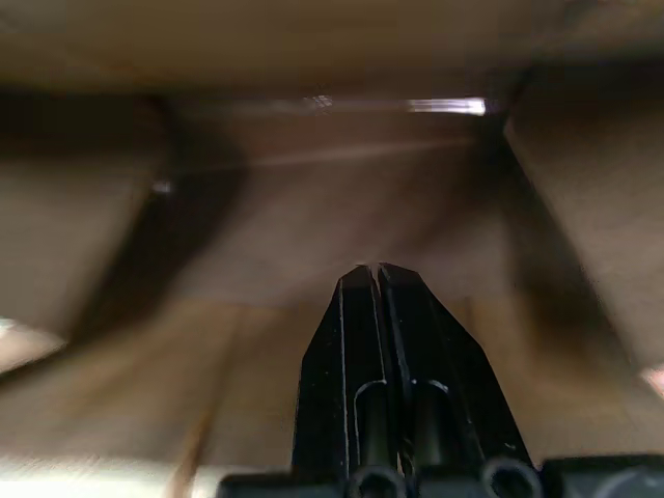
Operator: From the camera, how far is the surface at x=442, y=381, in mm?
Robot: 61 millimetres.
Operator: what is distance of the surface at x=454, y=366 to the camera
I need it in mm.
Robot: 64 millimetres.
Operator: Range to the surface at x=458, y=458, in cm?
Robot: 5.5 centimetres.
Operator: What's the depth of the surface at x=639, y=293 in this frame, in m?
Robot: 0.078 metres.
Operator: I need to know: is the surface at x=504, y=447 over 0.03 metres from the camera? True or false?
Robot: True.
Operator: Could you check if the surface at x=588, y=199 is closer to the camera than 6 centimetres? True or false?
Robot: False.
